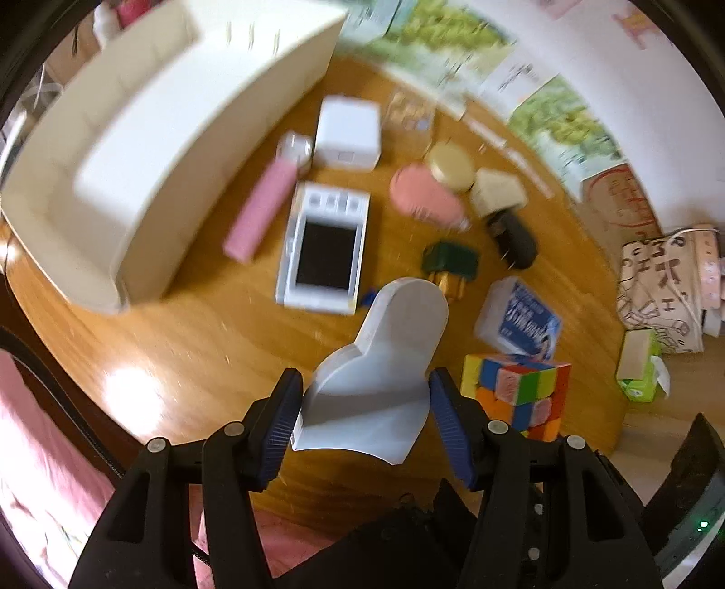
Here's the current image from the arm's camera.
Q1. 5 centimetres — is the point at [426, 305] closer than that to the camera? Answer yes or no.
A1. No

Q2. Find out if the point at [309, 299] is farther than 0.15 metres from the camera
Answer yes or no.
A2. Yes

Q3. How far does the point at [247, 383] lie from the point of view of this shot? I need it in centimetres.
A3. 19.7 centimetres

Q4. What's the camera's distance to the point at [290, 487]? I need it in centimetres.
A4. 19.9 centimetres

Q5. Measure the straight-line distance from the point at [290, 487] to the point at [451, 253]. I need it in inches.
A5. 9.3 inches

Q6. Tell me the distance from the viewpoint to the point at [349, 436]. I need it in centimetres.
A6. 10.8 centimetres

